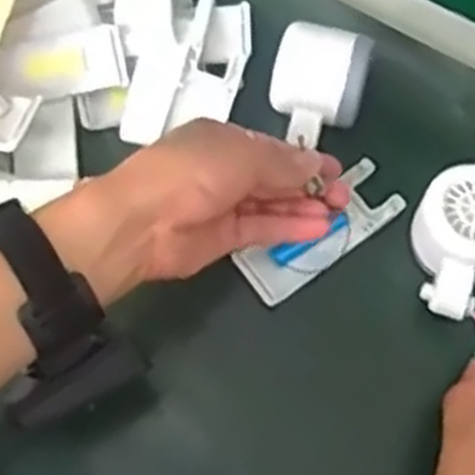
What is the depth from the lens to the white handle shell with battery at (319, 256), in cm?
55.2
